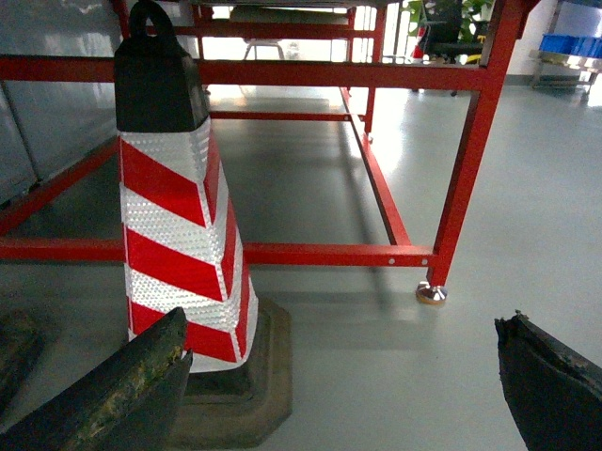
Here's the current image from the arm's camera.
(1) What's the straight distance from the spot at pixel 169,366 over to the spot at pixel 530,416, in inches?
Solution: 3.2
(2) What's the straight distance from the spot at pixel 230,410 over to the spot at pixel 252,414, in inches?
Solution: 1.5
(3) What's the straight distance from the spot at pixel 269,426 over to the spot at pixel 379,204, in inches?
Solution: 28.3
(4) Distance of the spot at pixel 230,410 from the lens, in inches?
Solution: 25.6
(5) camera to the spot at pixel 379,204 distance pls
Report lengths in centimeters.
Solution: 114.9
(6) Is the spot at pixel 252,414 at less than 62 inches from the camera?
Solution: yes
